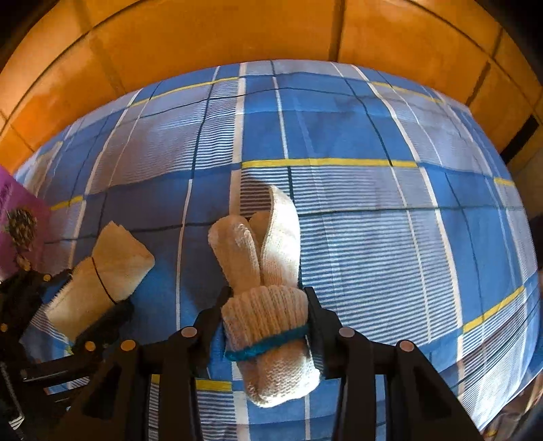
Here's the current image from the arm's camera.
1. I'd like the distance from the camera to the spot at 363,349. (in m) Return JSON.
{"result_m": 0.07}
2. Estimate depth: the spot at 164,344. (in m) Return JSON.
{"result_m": 0.07}
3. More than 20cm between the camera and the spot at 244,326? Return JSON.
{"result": false}
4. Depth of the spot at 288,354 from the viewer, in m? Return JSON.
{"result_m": 0.08}
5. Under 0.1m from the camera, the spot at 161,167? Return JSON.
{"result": false}
